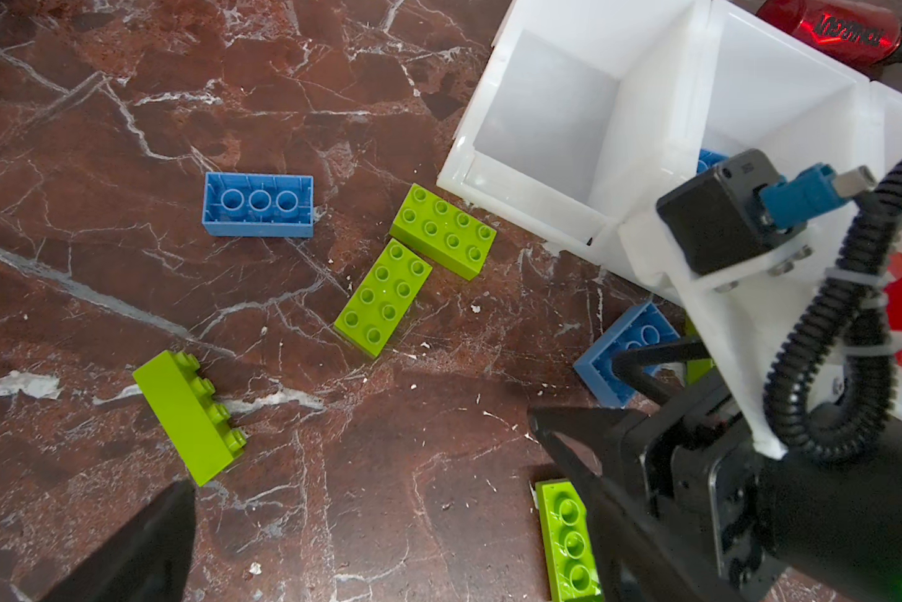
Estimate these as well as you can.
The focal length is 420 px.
The gripper should back off from the green brick at 190,414; which way should it move sideways? Right.
The green brick at 190,414 stays put; if you carried the containers at 603,8 there, would you move it right or left across the image? Left.
With the containers at 603,8 as the fixed target, is the green brick at 190,414 moved down or up in the image? Up.
